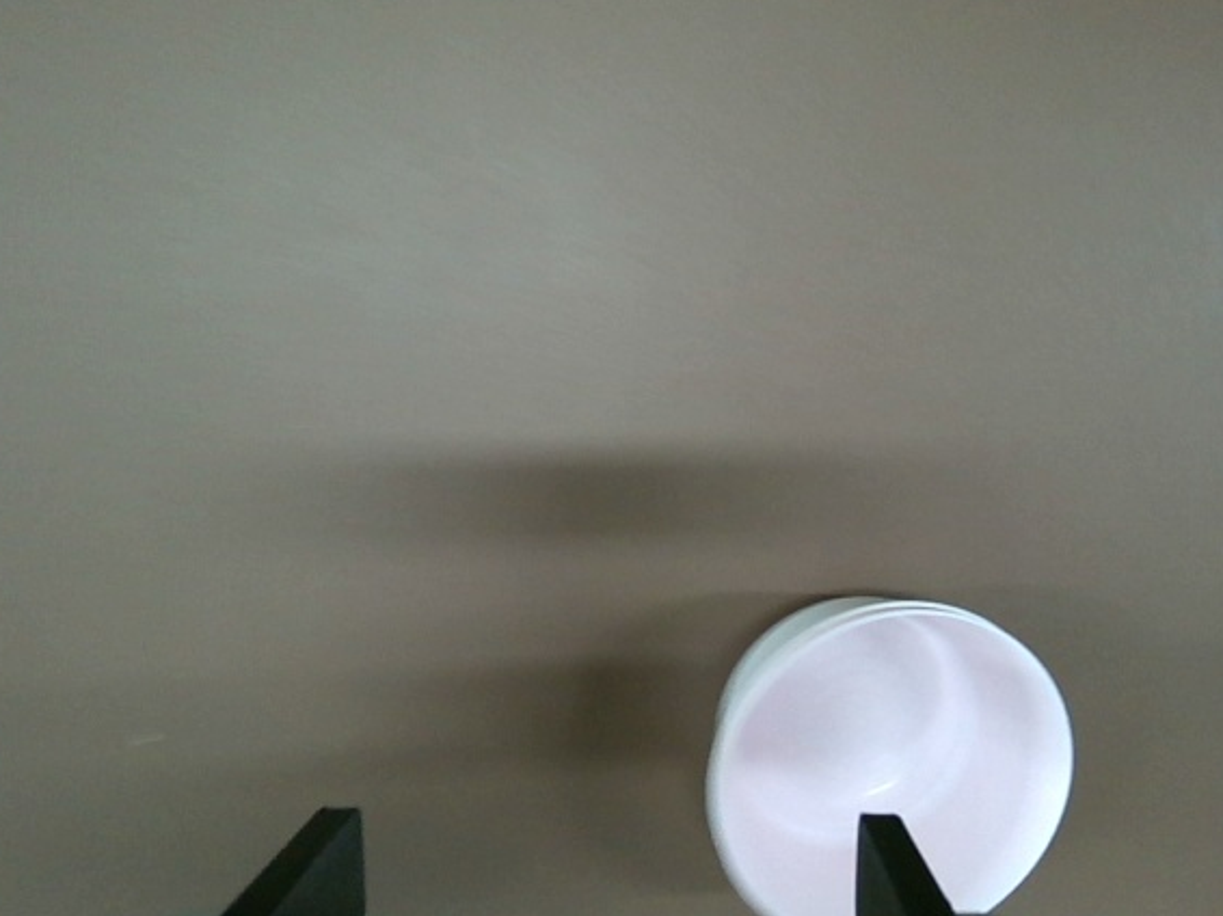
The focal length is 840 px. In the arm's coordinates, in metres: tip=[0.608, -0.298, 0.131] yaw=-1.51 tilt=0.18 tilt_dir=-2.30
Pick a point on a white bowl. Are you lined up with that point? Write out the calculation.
White bowl: at (910, 709)
Spot straight below the gripper: (587, 602)
Offset right in the image ≈ 0.122 m
Offset up in the image ≈ -0.050 m
Image right, in the arm's axes = (cos(yaw), sin(yaw)) = (cos(-1.51), sin(-1.51)) = (0.061, -0.998)
Image up, in the arm's axes = (-sin(yaw), cos(yaw)) = (0.998, 0.061)
Move = offset right · image right + offset up · image up = 0.122 · (0.061, -0.998) + (-0.050) · (0.998, 0.061) = (-0.042, -0.125) m
Goal = tip + move = (0.608, -0.298) + (-0.042, -0.125) = (0.566, -0.423) m
Distance to move = √((-0.042)² + (-0.125)²) = 0.132 m
Lined up (within 0.02 m)? 0.132 ≥ 0.02, so no
